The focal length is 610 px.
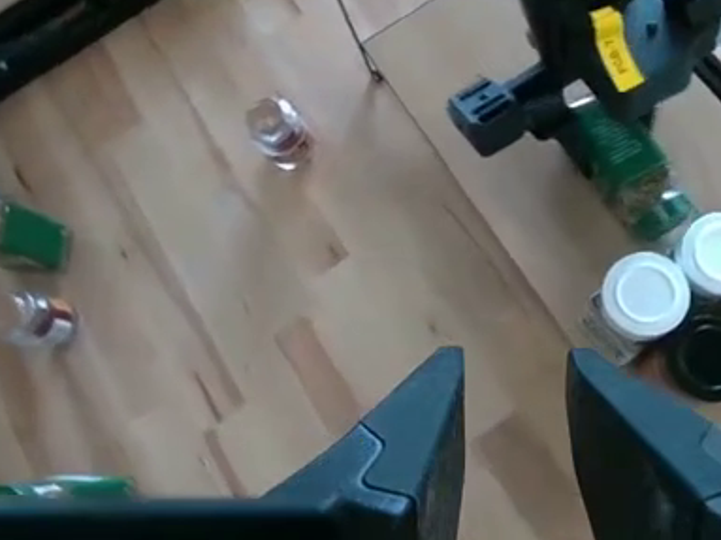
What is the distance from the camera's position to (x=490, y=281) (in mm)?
474

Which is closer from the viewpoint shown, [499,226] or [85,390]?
[499,226]

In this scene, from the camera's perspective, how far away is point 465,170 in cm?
45.8

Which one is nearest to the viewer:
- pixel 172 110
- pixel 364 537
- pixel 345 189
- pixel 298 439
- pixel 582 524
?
pixel 364 537

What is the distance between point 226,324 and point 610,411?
0.471m

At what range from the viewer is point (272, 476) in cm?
48.1

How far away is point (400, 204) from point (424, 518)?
460mm

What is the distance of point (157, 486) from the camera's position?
50.4cm

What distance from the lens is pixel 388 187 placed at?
0.519m

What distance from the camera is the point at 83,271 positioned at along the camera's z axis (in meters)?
0.576

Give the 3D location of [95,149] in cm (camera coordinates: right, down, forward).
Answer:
(-24.2, -11.2, 61.0)

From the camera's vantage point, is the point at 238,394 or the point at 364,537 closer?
the point at 364,537

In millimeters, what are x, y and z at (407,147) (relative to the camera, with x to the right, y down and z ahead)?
(42, -105, 524)

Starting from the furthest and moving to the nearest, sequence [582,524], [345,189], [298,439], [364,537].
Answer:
1. [345,189]
2. [298,439]
3. [582,524]
4. [364,537]

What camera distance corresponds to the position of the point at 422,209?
0.505 metres

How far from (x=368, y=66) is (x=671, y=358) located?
0.377 metres

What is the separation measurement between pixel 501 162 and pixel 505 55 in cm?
9.4

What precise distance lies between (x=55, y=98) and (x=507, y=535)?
1.879ft

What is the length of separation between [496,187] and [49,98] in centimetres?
45.4

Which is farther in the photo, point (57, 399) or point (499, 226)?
point (57, 399)

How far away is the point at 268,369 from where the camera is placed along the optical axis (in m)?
0.505

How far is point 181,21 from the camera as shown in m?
0.627

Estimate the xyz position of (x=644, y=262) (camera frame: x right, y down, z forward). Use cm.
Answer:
(14.8, -0.4, 29.9)
